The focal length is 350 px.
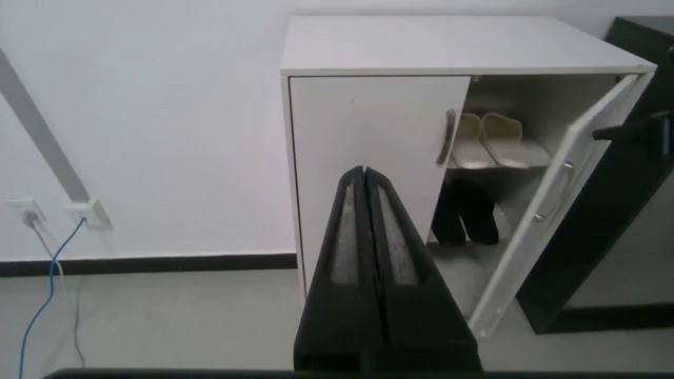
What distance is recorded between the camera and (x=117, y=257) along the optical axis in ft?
3.568

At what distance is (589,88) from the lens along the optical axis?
584 mm

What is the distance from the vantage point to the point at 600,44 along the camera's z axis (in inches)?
21.64

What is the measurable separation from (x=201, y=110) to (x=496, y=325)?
1.016 meters

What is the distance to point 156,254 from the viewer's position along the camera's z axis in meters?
1.088

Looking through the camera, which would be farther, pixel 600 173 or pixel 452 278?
pixel 452 278

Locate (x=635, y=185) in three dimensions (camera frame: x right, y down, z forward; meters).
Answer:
(0.576, -0.018, 0.659)

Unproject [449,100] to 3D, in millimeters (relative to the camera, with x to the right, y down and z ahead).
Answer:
(163, -135, 496)

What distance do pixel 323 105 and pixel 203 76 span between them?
38.9cm

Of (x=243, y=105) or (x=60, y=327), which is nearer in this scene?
(x=243, y=105)

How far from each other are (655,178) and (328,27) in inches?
25.46

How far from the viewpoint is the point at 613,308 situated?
3.394 ft

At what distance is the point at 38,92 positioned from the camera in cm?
73.5

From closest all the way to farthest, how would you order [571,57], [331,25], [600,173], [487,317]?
[571,57] < [331,25] < [600,173] < [487,317]

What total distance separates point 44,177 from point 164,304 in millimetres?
477

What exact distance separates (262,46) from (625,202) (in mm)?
789

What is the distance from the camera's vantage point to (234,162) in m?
0.882

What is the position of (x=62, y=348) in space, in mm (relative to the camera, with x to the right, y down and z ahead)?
(-763, 432, 968)

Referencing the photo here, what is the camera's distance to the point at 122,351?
96.7 centimetres

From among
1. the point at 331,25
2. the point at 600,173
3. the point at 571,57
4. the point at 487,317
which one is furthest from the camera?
the point at 487,317

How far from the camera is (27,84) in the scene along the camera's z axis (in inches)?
28.50

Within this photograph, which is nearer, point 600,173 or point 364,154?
point 364,154

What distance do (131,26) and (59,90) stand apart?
0.229 metres
